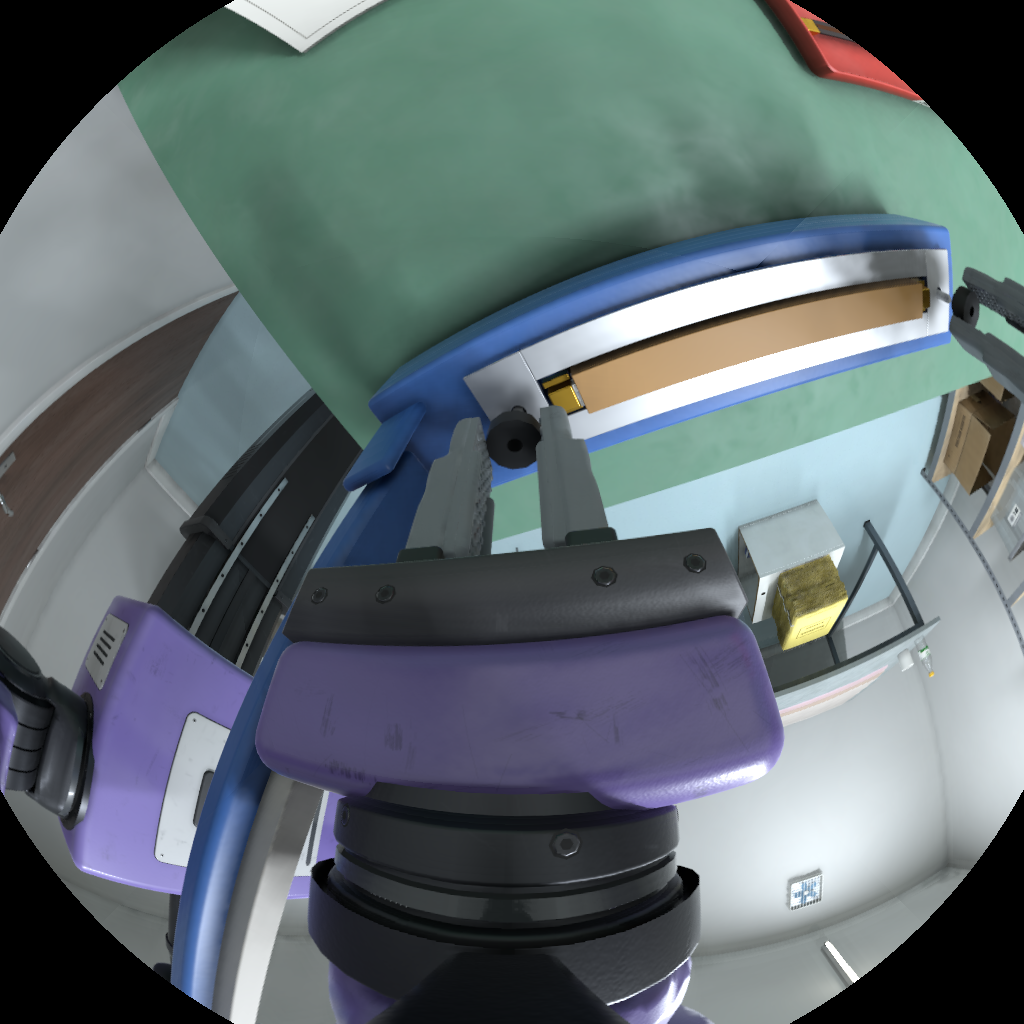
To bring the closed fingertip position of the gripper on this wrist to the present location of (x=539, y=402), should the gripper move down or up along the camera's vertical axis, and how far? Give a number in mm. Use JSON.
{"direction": "up", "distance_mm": 21}

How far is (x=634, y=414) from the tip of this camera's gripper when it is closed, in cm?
6.2

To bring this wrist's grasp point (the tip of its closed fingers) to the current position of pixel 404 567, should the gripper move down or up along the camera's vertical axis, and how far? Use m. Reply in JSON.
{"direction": "down", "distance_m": 0.043}

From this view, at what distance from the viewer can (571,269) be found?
166mm

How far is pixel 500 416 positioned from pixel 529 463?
0.080 ft

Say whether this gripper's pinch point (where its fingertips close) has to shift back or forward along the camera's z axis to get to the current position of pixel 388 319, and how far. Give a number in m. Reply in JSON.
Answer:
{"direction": "forward", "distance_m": 0.043}

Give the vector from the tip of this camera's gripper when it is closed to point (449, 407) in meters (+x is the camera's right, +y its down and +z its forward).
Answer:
(-0.033, -0.022, 0.023)

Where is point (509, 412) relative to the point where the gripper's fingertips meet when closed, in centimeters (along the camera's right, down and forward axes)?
(-0.2, -1.1, -0.6)

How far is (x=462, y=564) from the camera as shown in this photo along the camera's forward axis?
7.0 centimetres

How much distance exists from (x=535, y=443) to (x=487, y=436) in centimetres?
2.0

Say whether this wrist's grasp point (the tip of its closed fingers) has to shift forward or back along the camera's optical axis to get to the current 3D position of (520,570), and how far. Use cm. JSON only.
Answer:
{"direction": "back", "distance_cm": 8.4}

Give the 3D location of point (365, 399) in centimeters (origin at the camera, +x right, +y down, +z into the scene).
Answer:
(-10.9, -8.4, 23.7)

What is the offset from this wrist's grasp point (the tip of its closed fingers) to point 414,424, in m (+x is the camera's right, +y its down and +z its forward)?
(-0.047, -0.010, 0.007)

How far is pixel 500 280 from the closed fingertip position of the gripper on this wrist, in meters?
0.107

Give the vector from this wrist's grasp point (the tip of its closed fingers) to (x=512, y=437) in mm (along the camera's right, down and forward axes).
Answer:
(-1, 0, -6)

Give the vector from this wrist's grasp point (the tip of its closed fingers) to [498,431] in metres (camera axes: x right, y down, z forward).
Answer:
(-0.007, -0.002, -0.008)

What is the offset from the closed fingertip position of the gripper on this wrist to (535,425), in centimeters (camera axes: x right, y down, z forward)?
(0.9, -0.4, -0.8)

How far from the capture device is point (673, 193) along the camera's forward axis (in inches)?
4.83

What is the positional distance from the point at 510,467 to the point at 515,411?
25 millimetres

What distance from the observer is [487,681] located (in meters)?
0.050
